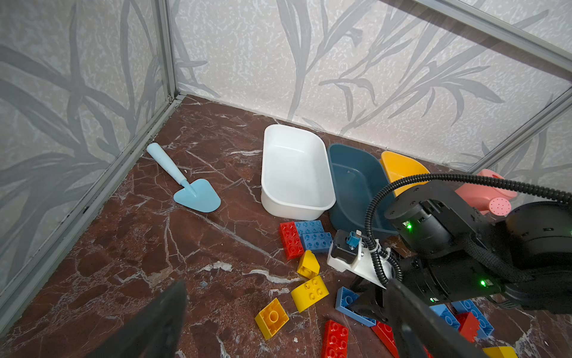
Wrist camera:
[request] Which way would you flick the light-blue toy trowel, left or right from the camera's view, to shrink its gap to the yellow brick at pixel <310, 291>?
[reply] Right
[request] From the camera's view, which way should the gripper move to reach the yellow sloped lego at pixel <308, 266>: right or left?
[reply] Right
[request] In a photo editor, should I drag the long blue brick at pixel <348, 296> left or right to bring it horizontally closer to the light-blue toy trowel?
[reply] Left
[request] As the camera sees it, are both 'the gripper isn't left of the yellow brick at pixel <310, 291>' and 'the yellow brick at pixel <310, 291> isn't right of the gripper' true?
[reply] No
